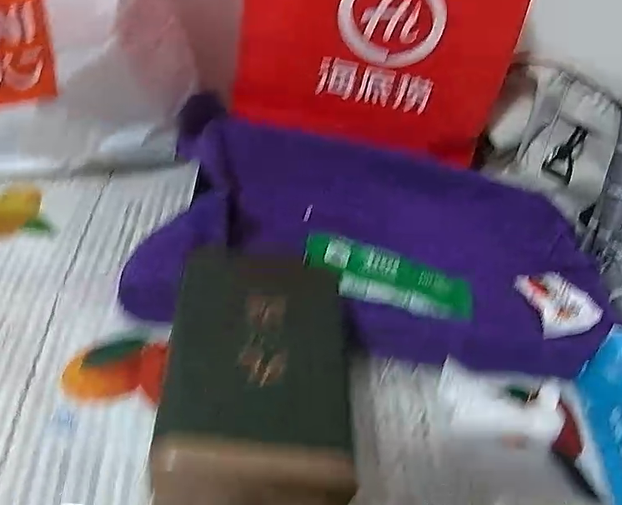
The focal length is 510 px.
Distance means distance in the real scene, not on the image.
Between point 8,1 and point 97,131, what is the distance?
0.125m

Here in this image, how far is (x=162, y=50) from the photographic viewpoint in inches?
14.06

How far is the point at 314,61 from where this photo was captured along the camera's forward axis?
1.338 feet

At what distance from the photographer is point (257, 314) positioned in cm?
22.4

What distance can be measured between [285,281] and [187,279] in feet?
0.153

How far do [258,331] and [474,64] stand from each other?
32.6 cm

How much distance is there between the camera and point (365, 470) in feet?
0.804

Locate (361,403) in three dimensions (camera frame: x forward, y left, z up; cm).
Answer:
(27.7, -2.9, -8.3)

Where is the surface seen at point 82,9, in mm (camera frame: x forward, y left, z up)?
(278, 134, 163)

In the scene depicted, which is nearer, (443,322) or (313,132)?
(443,322)

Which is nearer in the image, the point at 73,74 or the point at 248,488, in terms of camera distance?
the point at 248,488

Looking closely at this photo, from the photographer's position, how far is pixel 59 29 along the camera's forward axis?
0.924ft

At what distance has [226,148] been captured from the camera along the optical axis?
41.4 cm

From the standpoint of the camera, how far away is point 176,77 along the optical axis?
1.274ft

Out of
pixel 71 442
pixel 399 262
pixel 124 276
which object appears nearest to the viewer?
pixel 71 442

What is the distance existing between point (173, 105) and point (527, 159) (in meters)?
0.336

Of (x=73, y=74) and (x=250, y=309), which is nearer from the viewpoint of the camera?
(x=250, y=309)

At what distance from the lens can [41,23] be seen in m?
0.276

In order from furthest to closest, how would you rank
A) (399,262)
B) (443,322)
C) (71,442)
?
1. (399,262)
2. (443,322)
3. (71,442)

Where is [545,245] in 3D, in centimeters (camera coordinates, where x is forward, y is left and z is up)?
(44.1, -21.5, 1.7)

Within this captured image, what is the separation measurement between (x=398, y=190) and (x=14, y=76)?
32.2 cm

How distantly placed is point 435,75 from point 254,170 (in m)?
0.176

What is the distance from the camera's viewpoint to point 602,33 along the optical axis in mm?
504
